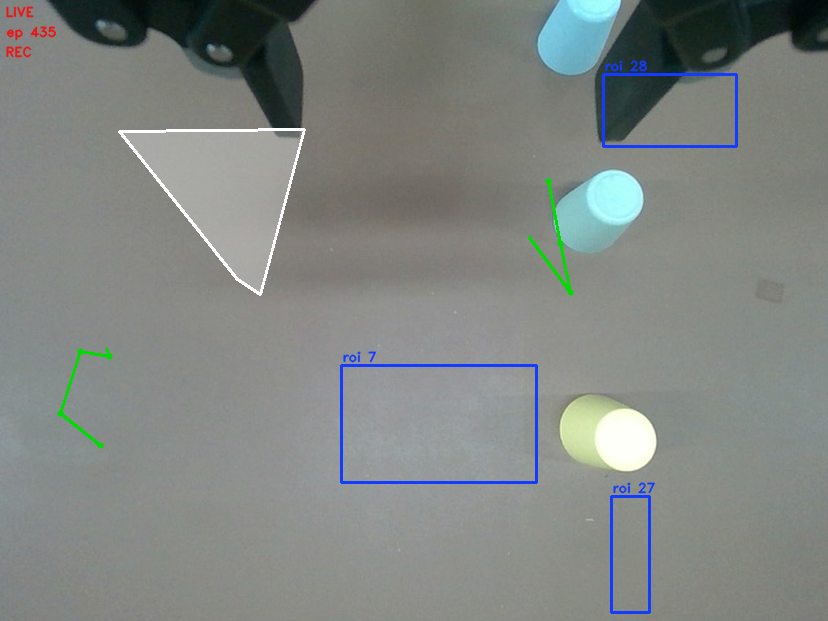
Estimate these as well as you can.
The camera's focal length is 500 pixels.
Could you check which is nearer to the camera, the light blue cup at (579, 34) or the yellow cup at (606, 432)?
the yellow cup
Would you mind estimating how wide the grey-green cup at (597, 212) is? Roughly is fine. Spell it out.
seven centimetres
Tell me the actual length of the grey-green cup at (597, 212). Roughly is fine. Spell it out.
ten centimetres
